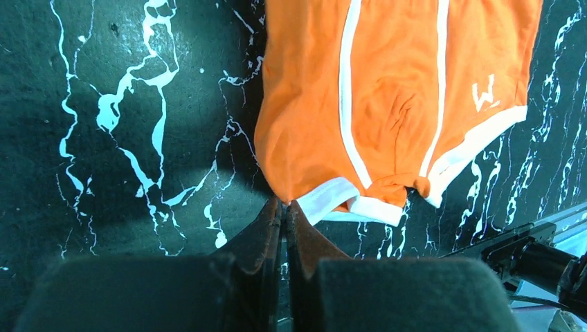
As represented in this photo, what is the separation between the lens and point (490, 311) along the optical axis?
3.0 cm

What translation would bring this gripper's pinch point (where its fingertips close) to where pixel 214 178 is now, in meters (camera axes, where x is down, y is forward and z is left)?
(-0.011, 0.053, 0.048)

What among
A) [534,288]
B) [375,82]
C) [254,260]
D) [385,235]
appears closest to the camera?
[254,260]

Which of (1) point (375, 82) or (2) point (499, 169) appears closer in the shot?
(1) point (375, 82)

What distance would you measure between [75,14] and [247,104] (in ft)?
0.333

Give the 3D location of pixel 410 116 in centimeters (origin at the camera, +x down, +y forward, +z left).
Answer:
(-4.6, 26.1, -10.7)

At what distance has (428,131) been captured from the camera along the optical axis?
275 mm

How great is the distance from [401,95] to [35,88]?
0.808 feet

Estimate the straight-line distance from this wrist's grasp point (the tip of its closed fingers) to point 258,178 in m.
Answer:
0.073

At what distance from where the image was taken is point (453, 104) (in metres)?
0.286

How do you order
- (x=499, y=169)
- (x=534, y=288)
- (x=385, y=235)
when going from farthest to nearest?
(x=534, y=288) > (x=499, y=169) > (x=385, y=235)

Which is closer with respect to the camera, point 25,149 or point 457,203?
point 25,149

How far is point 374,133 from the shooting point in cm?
24.9

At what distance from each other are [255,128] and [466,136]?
228 millimetres

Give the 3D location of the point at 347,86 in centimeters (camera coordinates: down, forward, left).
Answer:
(-6.2, 22.5, -4.4)

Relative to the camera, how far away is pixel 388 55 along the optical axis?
23.8 cm

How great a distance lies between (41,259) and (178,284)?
18.9cm

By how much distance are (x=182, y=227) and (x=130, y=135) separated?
6.9 centimetres

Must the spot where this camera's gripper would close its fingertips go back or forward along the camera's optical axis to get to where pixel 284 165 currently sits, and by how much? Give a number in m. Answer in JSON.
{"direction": "forward", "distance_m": 0.051}

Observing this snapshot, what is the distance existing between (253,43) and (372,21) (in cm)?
9.6

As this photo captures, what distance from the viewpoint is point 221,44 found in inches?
7.25

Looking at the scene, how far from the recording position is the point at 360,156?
24.7 centimetres

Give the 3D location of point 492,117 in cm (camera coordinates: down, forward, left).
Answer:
(-5.5, 31.2, -21.6)

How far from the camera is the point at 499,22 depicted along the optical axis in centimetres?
29.0

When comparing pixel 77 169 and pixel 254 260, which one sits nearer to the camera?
pixel 254 260

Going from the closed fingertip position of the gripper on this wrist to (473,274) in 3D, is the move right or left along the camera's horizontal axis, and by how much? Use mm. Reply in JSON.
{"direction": "right", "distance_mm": 23}

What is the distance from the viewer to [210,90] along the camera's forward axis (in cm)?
18.8
